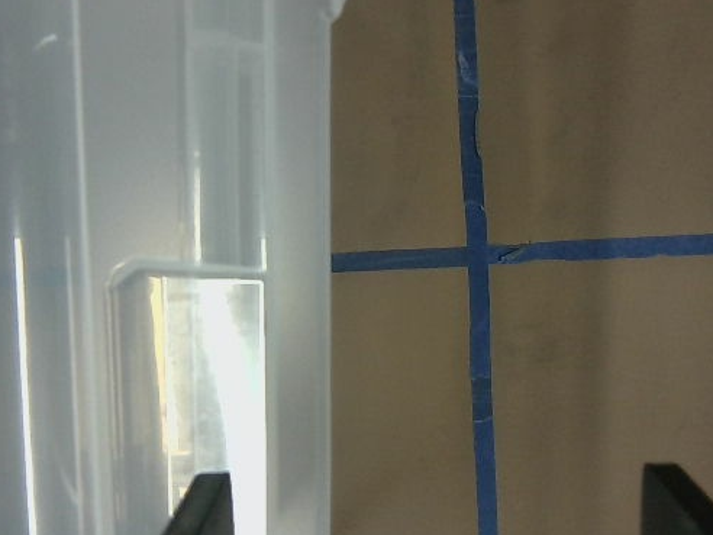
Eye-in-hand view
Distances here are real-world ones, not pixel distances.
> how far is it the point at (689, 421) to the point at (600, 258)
9.3 centimeters
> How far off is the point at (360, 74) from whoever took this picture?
32.1 centimeters
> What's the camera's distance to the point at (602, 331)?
32.8 centimeters
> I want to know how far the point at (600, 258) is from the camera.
32.2 centimeters
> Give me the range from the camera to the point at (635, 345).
32.7 centimeters
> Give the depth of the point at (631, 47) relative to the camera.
30.4 centimeters
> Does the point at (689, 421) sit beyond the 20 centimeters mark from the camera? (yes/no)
yes
